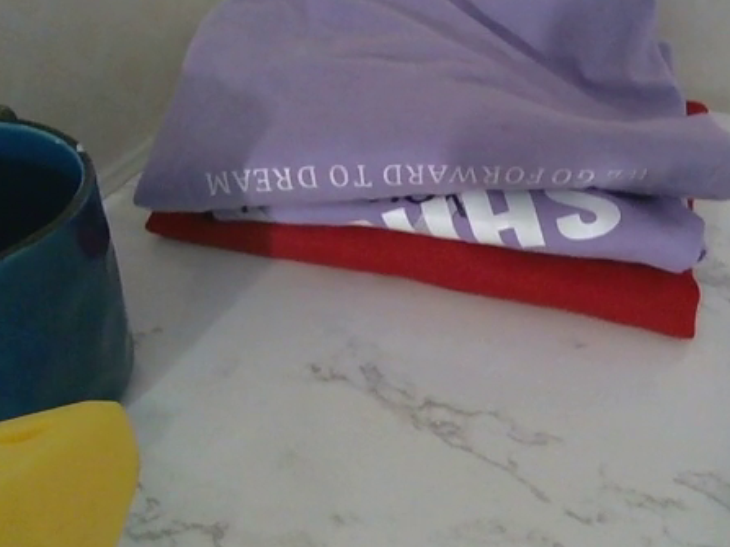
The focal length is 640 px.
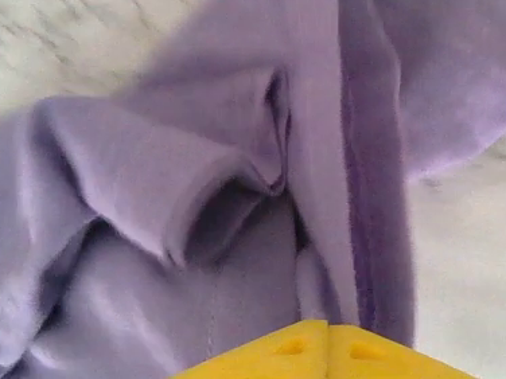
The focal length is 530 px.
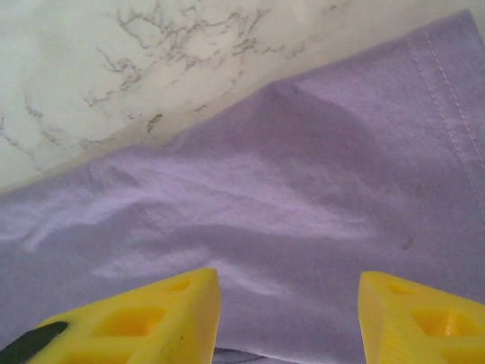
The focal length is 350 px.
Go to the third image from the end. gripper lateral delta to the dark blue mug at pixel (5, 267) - left 11 centimeters
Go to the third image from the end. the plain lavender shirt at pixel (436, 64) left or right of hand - left
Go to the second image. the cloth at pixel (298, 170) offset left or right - left 1 centimeter
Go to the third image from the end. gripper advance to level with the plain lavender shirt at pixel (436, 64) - 25 centimeters
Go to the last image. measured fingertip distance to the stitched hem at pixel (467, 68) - 9 centimeters
